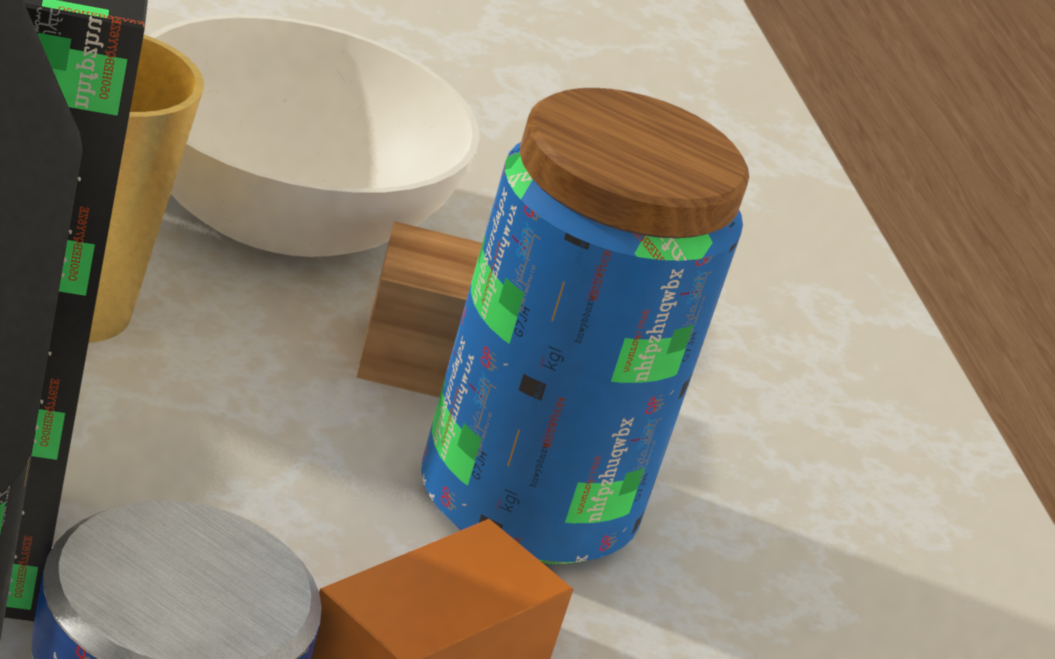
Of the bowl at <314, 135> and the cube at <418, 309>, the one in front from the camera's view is the cube.
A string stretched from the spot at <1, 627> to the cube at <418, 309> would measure 32.1 centimetres.
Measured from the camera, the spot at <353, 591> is 71.9 centimetres away.
